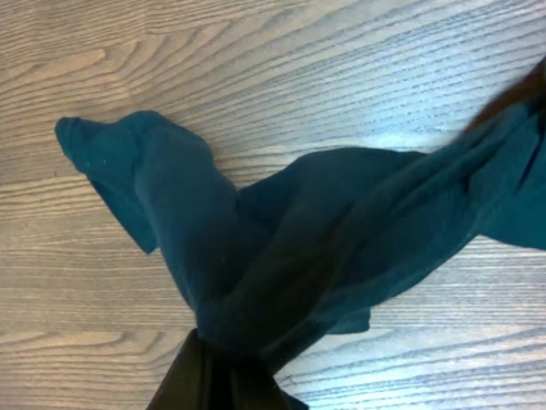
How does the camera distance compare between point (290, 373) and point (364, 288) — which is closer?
point (364, 288)

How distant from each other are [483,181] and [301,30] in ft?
0.628

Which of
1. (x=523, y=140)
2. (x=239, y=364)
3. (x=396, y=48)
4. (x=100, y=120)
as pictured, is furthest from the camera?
(x=100, y=120)

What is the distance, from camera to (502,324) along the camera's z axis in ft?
1.157

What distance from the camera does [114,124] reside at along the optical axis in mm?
377

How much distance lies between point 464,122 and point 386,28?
0.325 ft

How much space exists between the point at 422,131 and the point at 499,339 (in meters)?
0.177

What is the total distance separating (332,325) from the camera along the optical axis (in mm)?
354

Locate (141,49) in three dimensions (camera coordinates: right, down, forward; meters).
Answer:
(-0.127, -0.150, 0.390)

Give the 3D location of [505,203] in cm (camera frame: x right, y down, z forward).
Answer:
(17.4, -0.1, 33.7)

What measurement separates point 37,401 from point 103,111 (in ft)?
1.052

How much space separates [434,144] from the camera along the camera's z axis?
35.4 cm

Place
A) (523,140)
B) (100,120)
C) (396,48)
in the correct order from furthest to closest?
1. (100,120)
2. (396,48)
3. (523,140)

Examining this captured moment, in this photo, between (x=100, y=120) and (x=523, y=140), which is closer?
(x=523, y=140)

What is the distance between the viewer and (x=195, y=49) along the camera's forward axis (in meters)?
0.381

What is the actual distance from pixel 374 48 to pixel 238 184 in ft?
0.532

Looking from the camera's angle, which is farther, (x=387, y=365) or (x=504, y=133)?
(x=387, y=365)

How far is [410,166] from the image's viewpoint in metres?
0.341

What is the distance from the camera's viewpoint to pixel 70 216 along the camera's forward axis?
40.9 centimetres

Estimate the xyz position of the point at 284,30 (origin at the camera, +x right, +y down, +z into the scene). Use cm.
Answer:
(0.9, -15.3, 36.9)

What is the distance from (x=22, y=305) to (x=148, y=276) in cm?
15.6

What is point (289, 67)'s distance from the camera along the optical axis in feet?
1.211

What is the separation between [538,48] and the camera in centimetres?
34.0
